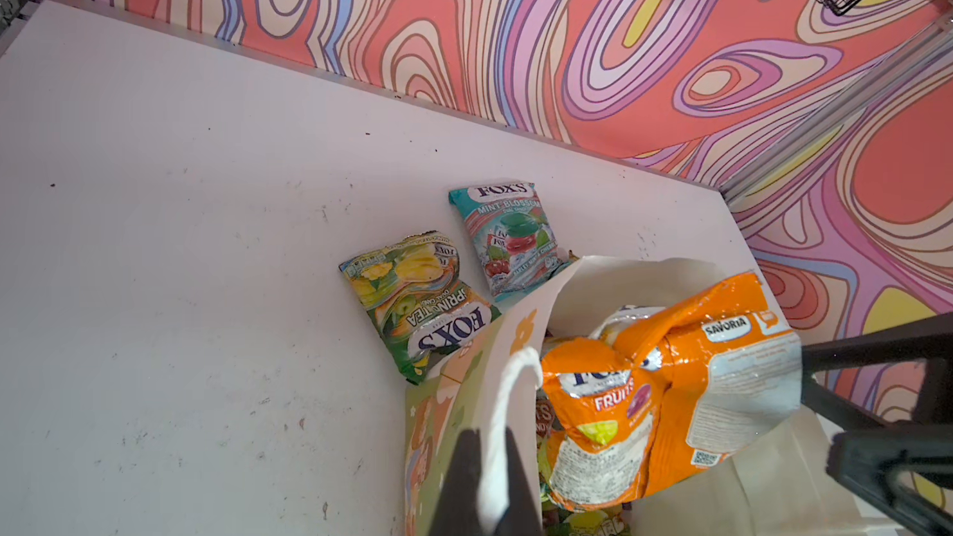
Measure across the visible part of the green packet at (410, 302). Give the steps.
Real size: about 10.0 cm
Endpoints: (374, 327), (458, 270)
Size in pixels = sqrt((458 - 374)^2 + (327 - 270)^2) = 102 px
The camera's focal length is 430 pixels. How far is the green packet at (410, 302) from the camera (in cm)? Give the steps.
Depth = focal length * real size / size in pixels = 430 * 10.0 / 102 = 42.2 cm
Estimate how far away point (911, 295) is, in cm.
67.7
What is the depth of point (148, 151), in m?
0.428
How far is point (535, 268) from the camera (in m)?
0.538
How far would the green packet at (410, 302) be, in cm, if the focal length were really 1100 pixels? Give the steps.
Depth = focal length * real size / size in pixels = 1100 * 10.0 / 102 = 107.8 cm
